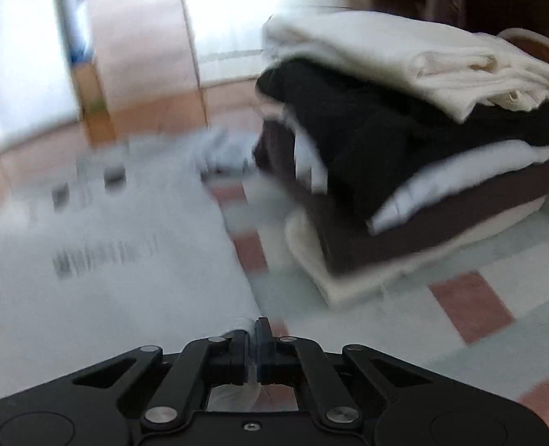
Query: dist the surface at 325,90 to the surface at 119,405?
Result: 24.1 centimeters.
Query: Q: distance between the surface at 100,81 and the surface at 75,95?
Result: 17.8 centimeters.
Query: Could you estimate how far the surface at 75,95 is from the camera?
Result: 119.6 centimeters.
